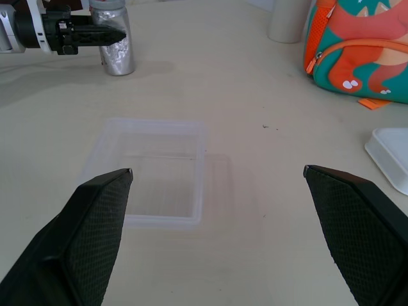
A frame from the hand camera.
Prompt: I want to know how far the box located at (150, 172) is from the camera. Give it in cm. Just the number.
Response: 26.5

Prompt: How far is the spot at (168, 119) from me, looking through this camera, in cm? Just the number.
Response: 33.4

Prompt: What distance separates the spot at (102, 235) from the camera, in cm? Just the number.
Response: 7.3

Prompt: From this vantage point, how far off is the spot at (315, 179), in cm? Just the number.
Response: 9.7

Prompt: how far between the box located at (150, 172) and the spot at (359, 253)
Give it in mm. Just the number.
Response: 219

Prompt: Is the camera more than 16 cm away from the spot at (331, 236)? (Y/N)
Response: N

